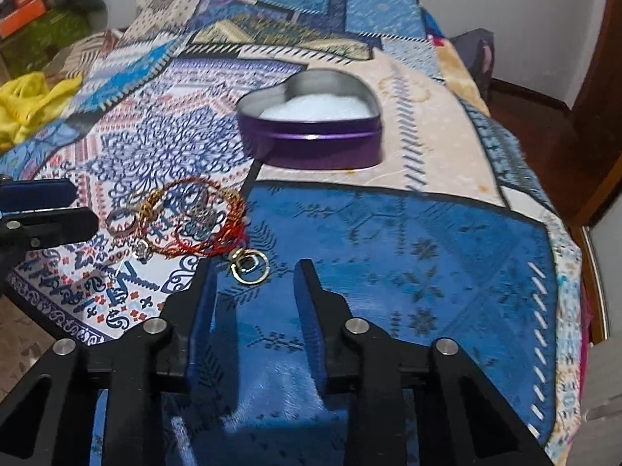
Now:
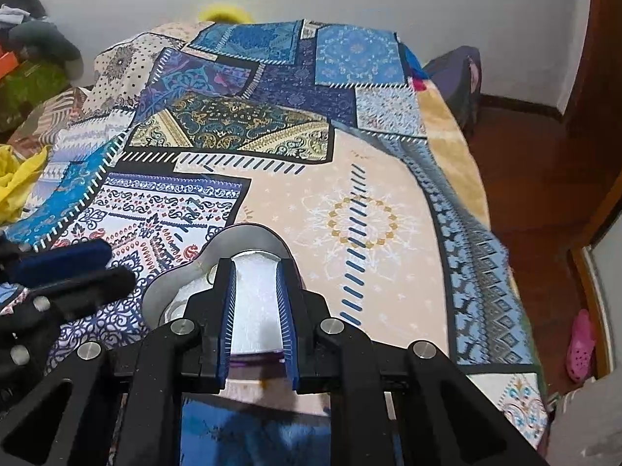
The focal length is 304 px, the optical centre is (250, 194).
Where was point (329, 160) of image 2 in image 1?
[372, 59]
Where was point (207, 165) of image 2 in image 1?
[269, 53]
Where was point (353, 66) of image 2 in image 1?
[379, 20]
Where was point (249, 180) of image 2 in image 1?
[306, 64]
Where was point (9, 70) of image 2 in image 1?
[34, 17]
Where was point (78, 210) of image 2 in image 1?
[144, 82]
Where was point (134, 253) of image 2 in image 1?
[205, 106]
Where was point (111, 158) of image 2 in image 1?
[175, 50]
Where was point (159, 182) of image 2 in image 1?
[224, 64]
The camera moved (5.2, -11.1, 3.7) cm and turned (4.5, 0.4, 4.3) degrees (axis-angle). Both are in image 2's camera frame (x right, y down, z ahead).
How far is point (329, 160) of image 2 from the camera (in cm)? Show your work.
Match in image 1: (372, 59)
Lens distortion: too large to triangulate
Estimated depth: about 28.8 cm
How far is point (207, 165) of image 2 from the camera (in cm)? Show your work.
Match in image 1: (269, 53)
Lens distortion: too large to triangulate
Estimated depth: about 30.5 cm
